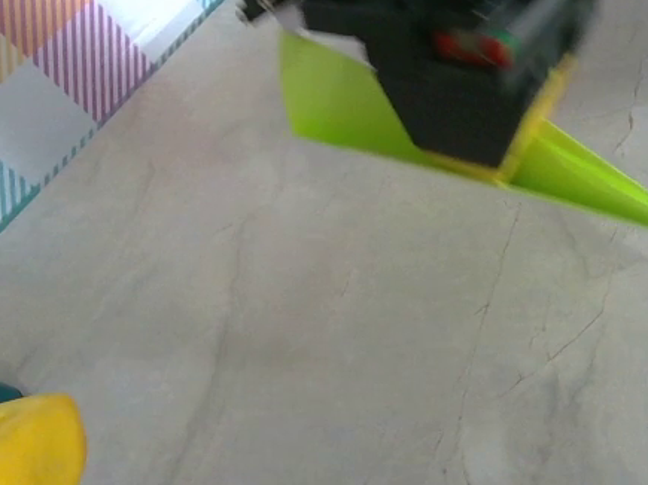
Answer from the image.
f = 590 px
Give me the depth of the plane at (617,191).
0.195 m

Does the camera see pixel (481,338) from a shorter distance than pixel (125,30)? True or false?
true

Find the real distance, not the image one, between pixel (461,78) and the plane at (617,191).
0.083 m

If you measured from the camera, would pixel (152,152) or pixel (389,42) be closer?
pixel (389,42)

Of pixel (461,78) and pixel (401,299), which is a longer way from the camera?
pixel (401,299)

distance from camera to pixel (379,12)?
0.154 m

